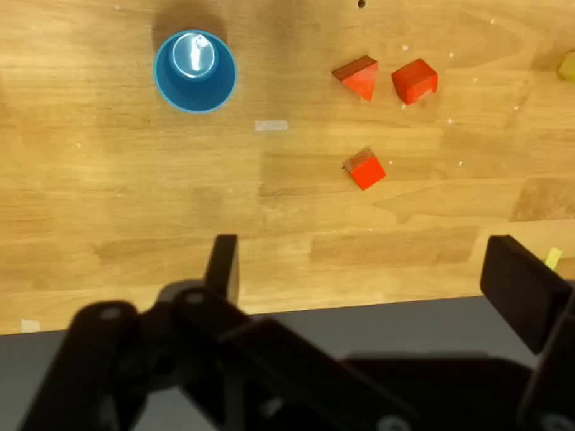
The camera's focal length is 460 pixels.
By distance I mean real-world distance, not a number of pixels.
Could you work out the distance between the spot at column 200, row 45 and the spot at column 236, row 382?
Roughly 47.1 centimetres.
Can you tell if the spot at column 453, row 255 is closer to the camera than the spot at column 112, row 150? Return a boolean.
False
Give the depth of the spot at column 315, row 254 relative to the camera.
Roughly 66.9 centimetres.
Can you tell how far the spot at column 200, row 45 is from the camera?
Roughly 50.2 centimetres.
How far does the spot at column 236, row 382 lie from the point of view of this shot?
Roughly 9.5 centimetres.
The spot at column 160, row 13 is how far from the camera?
Roughly 48.2 centimetres.
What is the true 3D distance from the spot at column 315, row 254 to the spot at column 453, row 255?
Roughly 22.5 centimetres.
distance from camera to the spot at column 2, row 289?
Roughly 60.6 centimetres.
